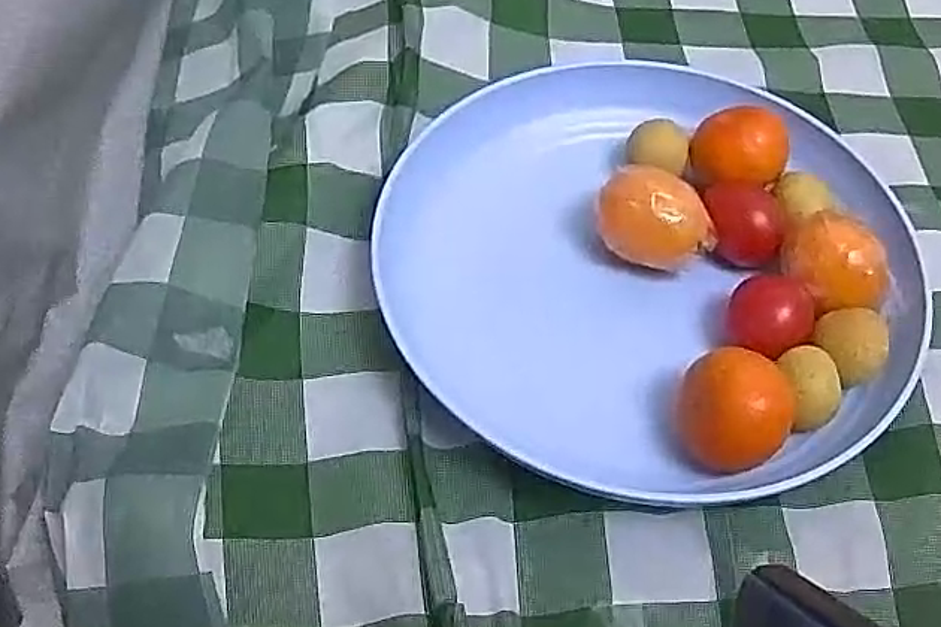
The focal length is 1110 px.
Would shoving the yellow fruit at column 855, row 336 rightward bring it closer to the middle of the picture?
No.
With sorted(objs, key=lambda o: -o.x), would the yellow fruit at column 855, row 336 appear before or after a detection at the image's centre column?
Before.
